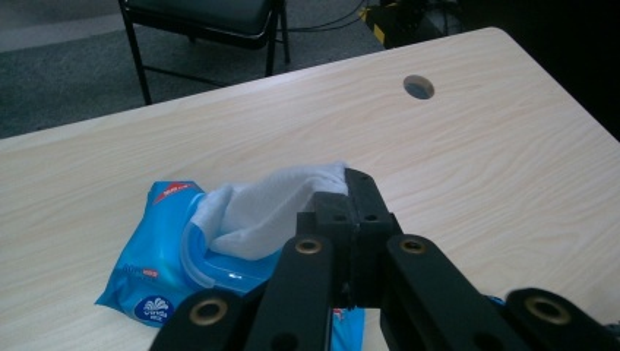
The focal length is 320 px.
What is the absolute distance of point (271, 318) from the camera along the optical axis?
0.053 m

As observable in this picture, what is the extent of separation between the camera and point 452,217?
1.242 ft

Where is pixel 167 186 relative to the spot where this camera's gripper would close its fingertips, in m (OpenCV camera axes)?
(-0.138, 0.002, 0.171)

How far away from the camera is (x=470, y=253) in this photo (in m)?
0.360

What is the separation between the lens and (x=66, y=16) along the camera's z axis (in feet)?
4.147

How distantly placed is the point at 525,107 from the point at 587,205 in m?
0.165

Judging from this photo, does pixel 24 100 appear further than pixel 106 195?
Yes

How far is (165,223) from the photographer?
9.97 inches

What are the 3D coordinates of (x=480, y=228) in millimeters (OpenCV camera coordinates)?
(202, 63, 376)

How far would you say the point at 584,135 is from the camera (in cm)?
47.6

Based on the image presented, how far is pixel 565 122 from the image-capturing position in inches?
19.05

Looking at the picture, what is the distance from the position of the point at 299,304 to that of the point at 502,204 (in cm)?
42.0

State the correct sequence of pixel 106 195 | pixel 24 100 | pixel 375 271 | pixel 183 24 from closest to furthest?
pixel 375 271 < pixel 106 195 < pixel 183 24 < pixel 24 100

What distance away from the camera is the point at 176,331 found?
5.2 centimetres

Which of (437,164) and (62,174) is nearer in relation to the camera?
(62,174)

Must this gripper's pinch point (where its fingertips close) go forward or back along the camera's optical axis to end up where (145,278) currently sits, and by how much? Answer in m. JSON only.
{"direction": "forward", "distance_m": 0.122}

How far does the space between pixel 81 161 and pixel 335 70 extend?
1.122 feet

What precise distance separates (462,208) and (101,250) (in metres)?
0.398

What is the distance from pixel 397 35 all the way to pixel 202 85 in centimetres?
91.7

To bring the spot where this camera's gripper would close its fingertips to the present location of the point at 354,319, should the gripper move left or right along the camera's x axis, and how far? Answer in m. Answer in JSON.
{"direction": "right", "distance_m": 0.029}

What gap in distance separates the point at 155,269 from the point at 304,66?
1.277m

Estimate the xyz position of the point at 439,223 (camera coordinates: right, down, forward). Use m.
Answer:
(0.152, 0.056, 0.373)

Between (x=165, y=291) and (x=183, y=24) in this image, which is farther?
(x=183, y=24)

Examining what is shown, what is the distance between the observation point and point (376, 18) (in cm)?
152.8

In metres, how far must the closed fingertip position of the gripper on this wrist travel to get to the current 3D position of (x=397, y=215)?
0.274

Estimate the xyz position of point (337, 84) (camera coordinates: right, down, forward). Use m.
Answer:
(0.038, -0.131, 0.454)

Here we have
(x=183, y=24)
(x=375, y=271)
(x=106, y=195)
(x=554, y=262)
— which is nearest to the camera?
(x=375, y=271)
